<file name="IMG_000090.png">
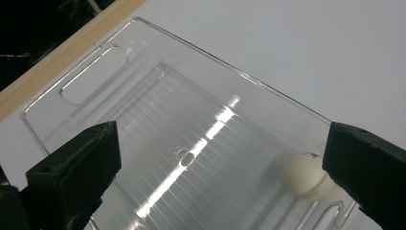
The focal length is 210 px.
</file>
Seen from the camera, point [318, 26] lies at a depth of 11 inches.
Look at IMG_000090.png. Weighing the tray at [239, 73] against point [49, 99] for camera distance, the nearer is the tray at [239, 73].
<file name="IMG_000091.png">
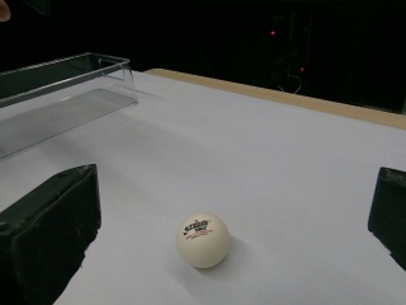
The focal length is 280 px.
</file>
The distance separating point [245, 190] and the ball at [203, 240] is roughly 4 inches.
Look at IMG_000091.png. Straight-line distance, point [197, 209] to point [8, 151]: 12 inches.
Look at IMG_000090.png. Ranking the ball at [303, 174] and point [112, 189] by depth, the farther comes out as point [112, 189].
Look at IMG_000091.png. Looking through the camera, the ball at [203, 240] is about 7 inches away.
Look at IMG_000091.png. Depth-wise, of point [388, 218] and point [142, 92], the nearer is point [388, 218].
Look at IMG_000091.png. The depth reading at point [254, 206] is 10 inches.
